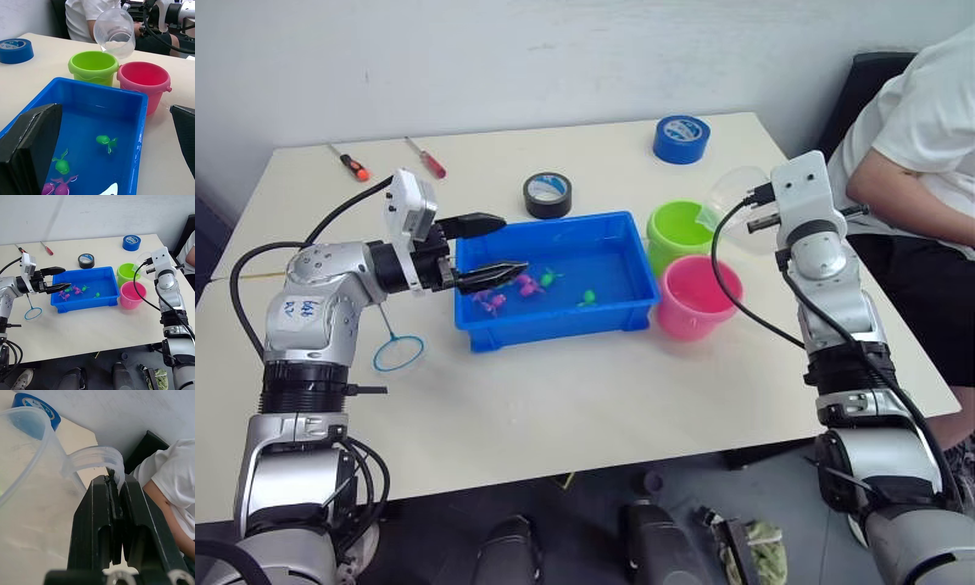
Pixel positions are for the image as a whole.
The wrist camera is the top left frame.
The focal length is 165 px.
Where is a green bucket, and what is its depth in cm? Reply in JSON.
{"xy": [93, 66], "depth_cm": 43.8}
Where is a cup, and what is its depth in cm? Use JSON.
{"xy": [114, 31], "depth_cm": 41.4}
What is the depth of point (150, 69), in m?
0.39
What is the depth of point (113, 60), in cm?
40.4
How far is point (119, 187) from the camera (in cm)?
23.7
